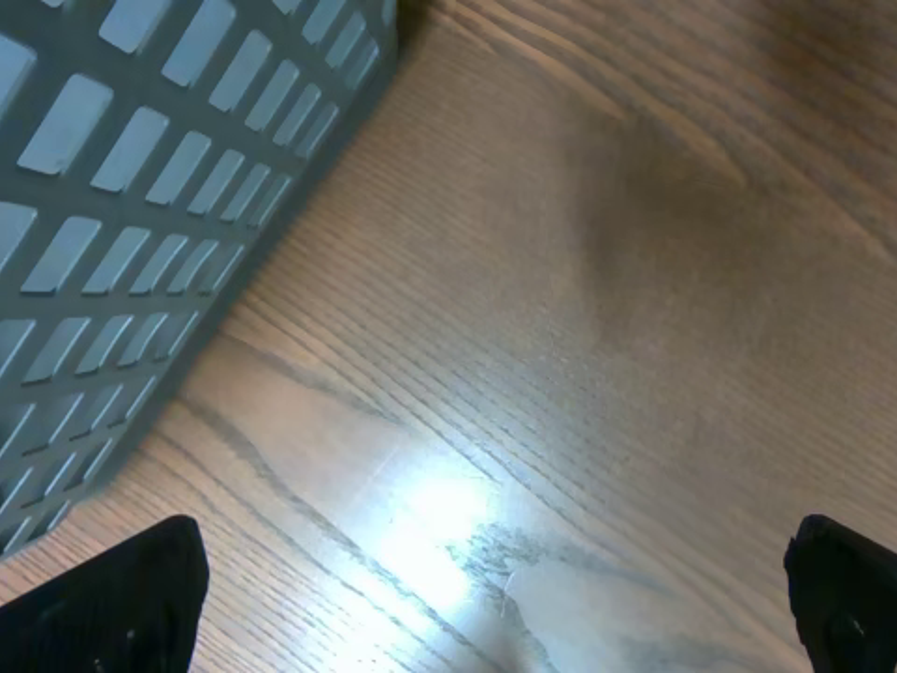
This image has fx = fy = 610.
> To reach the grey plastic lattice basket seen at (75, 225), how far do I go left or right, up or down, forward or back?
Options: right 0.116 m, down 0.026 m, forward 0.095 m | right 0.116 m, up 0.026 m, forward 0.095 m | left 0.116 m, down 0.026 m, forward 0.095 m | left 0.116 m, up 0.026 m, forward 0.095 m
left 0.116 m, up 0.026 m, forward 0.095 m
